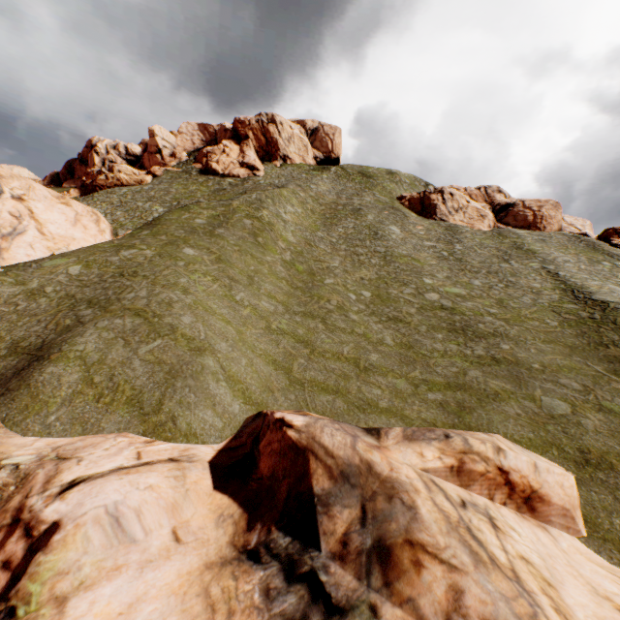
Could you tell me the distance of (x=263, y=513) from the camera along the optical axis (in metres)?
8.43

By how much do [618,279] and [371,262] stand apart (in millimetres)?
23764

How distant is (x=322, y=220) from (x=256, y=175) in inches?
1072

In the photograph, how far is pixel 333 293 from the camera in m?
25.9

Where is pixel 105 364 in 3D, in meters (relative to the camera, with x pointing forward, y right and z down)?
(12.52, -8.28, 2.21)

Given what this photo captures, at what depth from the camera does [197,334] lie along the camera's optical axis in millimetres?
15031

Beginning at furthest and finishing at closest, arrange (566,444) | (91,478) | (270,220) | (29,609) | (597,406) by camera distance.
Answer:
1. (270,220)
2. (597,406)
3. (566,444)
4. (91,478)
5. (29,609)

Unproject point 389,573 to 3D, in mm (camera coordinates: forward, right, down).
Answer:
(6453, 1664, 5475)

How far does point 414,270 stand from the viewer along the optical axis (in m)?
31.3

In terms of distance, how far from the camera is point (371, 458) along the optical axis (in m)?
8.98

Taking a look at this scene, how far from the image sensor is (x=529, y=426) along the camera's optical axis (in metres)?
13.9

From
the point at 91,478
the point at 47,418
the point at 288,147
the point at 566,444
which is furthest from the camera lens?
the point at 288,147

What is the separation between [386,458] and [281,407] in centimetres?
599

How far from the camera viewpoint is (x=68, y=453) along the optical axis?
9164 mm

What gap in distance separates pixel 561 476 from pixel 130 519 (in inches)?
505

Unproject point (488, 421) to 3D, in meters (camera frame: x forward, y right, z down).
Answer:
(14.26, 8.22, 5.15)

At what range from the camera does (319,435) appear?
9266 millimetres

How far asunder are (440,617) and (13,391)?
46.7ft

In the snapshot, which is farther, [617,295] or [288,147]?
[288,147]

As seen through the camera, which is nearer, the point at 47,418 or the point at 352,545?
the point at 352,545

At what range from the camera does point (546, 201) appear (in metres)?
48.6

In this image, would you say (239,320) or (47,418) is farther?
(239,320)

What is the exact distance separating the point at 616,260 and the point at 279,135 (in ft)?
204
